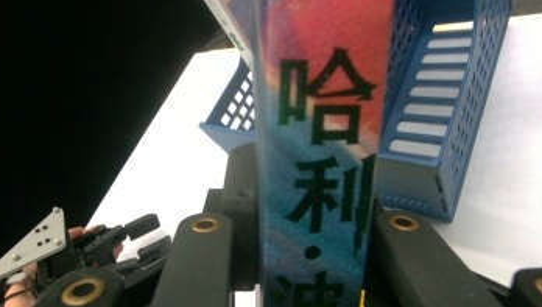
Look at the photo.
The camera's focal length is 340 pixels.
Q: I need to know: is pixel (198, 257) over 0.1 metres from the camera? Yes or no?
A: No
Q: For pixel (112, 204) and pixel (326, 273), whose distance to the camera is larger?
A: Pixel (112, 204)
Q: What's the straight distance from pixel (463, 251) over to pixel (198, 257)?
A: 0.283 metres
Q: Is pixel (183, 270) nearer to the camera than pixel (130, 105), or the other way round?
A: Pixel (183, 270)
